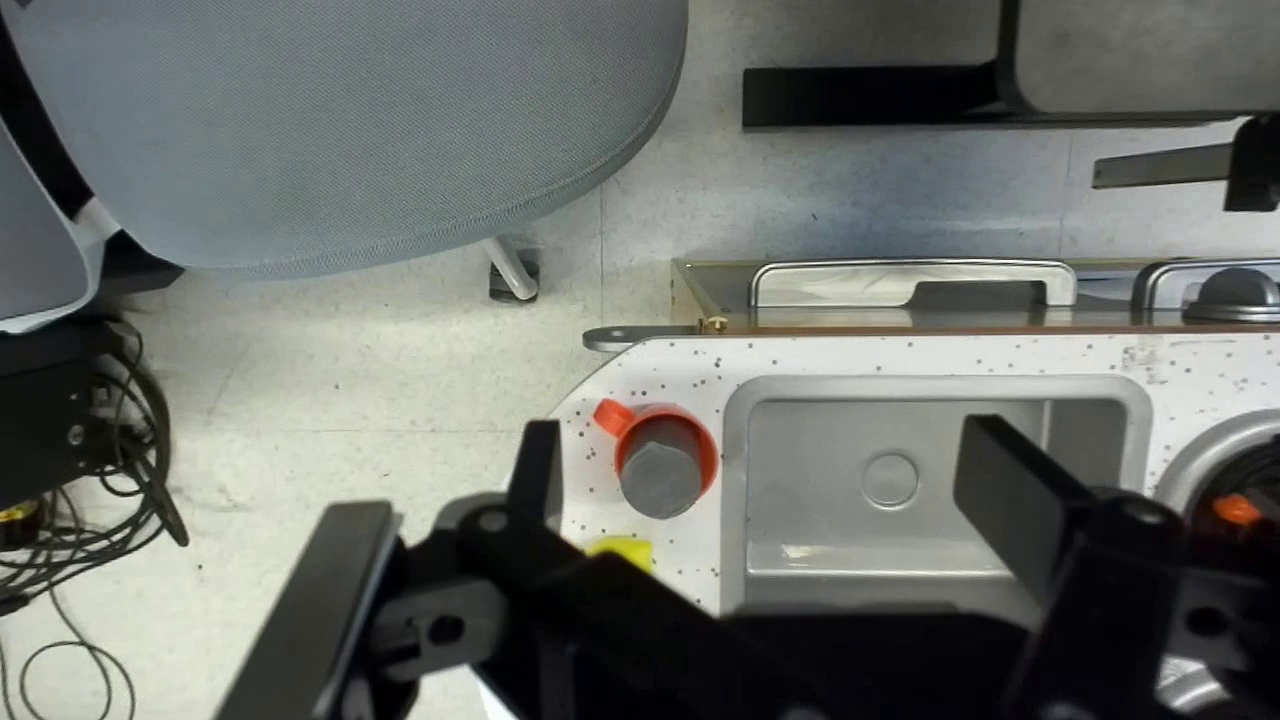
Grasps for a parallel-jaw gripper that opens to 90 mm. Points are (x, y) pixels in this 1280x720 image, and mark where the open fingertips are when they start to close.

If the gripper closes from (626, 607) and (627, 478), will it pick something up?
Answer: No

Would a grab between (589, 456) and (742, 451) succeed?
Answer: Yes

